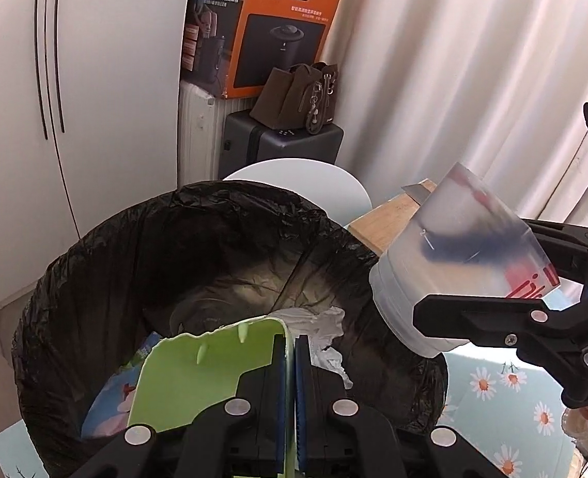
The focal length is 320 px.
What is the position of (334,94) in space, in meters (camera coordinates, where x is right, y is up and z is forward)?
(0.144, 0.522, 1.058)

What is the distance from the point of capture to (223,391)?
0.137 metres

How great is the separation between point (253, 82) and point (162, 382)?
3.479 ft

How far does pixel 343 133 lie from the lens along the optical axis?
1.207 metres

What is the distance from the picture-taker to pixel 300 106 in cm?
96.5

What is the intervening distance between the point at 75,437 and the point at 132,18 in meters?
1.119

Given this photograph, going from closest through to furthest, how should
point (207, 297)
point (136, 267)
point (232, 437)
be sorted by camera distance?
point (232, 437)
point (136, 267)
point (207, 297)

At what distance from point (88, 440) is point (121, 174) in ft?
3.882

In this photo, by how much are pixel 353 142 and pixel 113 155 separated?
0.923 metres

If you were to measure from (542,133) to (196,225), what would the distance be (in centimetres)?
100.5

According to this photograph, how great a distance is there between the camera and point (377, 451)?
57 millimetres

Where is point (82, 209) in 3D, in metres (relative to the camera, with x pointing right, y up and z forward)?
(-0.823, 0.134, 1.044)

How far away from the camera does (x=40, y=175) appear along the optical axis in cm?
82.2

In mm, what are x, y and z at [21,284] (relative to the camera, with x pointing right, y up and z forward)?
(-1130, -159, 953)

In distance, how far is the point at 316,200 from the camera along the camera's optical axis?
0.566 m

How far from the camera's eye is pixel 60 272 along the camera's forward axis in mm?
155

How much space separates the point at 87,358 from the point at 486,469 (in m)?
0.239

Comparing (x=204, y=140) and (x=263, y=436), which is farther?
(x=204, y=140)

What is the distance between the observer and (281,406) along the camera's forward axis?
0.077 m

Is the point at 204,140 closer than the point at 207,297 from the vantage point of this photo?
No

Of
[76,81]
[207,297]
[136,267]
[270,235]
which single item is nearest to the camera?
[136,267]

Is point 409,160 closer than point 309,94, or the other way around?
point 309,94

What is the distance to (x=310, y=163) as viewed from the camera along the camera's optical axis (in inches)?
21.76
